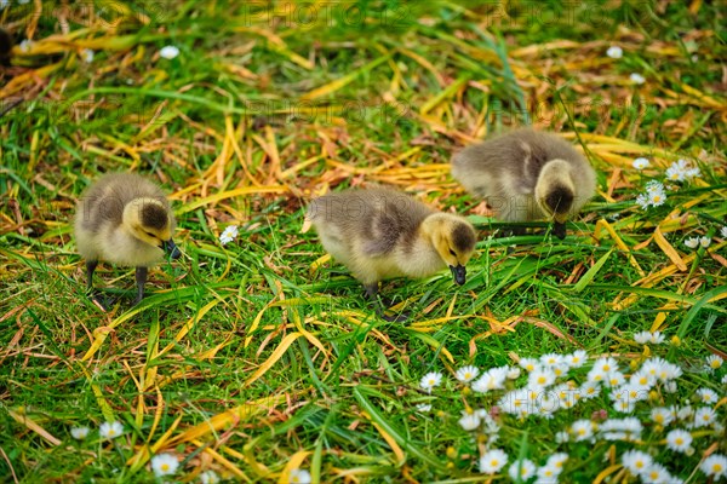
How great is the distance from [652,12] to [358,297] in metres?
3.26

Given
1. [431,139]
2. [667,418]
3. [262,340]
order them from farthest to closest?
1. [431,139]
2. [262,340]
3. [667,418]

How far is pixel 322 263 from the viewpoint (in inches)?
159

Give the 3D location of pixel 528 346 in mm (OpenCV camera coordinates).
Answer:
(730, 463, 3469)

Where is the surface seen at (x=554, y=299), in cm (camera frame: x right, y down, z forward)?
(88, 27, 364)

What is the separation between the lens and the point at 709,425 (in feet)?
9.20

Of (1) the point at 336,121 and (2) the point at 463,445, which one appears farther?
(1) the point at 336,121

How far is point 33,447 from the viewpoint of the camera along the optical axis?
10.2 ft

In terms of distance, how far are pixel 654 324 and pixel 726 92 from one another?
2.34 meters

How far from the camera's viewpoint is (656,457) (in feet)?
9.00

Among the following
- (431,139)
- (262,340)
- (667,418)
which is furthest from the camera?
(431,139)

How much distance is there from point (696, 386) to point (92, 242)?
267cm

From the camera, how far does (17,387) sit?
338cm

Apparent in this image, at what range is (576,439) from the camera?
2.78 m

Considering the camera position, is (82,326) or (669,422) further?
(82,326)

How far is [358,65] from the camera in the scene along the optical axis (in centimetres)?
546

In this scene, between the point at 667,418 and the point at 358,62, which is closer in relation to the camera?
the point at 667,418

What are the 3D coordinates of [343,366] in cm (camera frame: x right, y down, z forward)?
(-9, 54, 340)

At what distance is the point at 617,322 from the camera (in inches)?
141

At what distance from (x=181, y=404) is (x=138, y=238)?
782mm

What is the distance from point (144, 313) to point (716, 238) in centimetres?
282

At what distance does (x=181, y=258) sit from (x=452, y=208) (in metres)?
1.52

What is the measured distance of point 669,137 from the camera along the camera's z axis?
4828 mm
